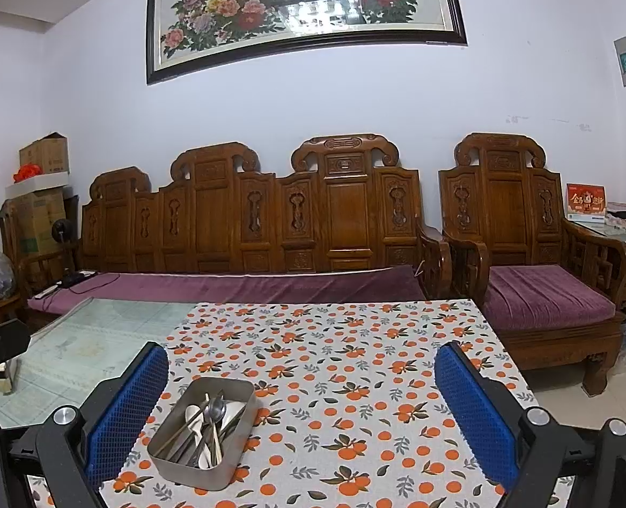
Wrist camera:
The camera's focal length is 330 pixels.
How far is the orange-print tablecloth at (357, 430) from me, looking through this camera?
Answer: 18.7 in
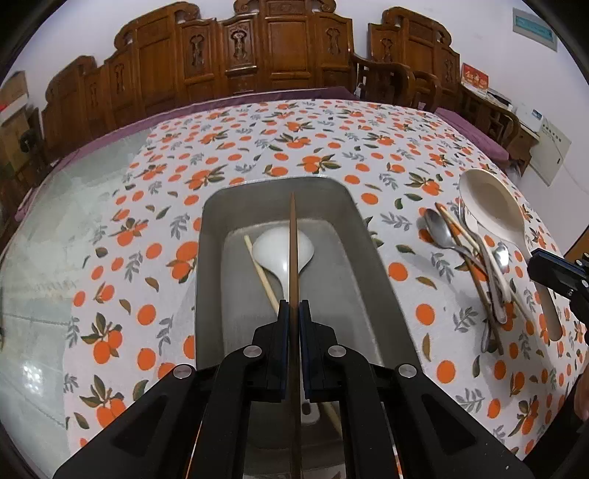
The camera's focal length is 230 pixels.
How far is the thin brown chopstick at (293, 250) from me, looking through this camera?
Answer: 5.7 in
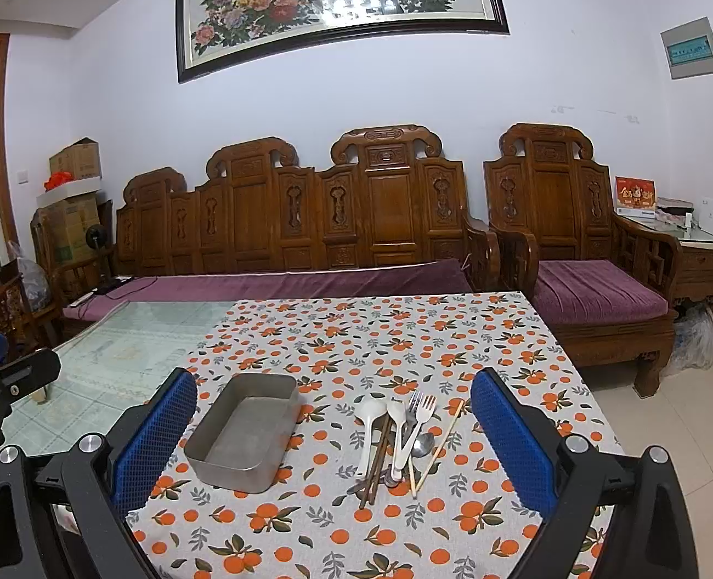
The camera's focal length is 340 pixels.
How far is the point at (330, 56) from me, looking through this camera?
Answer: 54.2 in
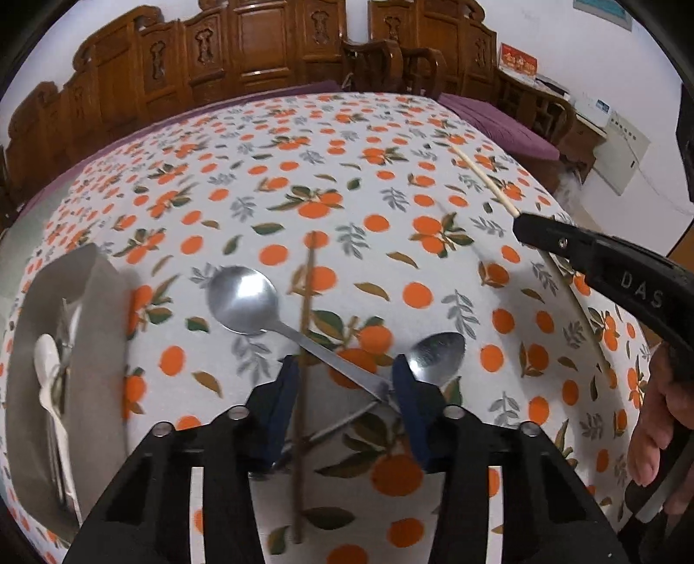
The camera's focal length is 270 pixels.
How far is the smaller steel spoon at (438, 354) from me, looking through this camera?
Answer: 5.5 in
